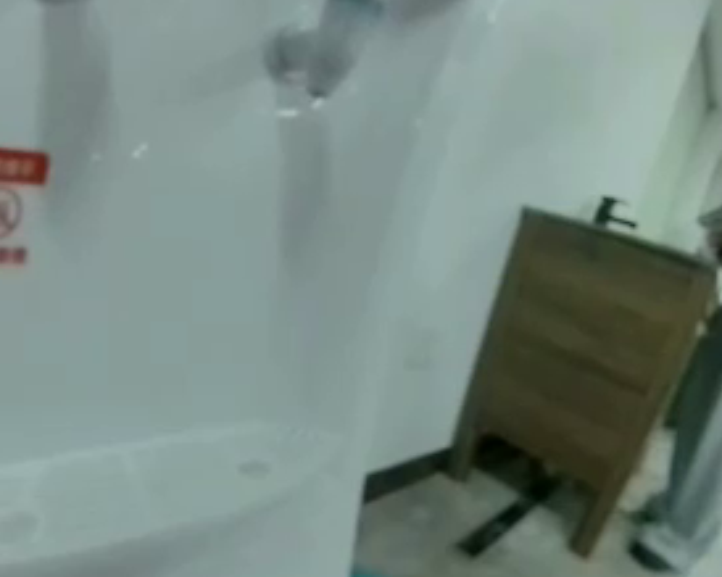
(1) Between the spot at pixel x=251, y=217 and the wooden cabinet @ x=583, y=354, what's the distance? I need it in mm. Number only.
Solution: 763
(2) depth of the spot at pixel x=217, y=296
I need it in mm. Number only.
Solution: 217
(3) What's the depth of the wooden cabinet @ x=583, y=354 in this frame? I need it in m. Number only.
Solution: 0.75
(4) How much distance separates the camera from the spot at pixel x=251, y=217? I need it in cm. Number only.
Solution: 22
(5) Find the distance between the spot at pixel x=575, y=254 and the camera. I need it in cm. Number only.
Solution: 80
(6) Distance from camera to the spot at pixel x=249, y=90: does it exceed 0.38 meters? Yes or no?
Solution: No.
